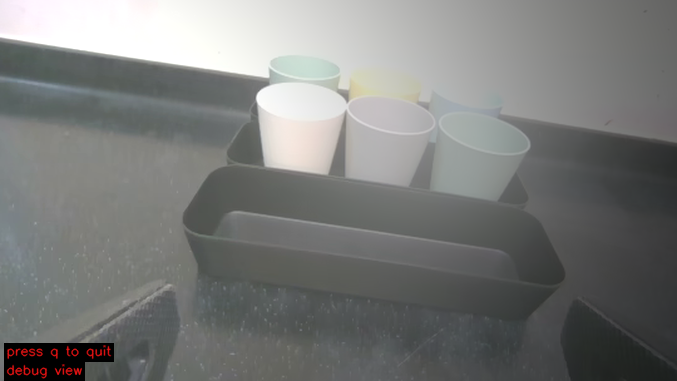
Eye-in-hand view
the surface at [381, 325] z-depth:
28cm.
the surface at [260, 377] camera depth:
24cm.
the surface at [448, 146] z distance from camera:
34cm.
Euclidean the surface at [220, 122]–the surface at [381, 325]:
34cm.
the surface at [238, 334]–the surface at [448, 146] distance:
22cm.
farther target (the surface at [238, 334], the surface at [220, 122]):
The surface at [220, 122].
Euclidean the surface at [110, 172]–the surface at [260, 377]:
26cm.
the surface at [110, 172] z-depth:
39cm.
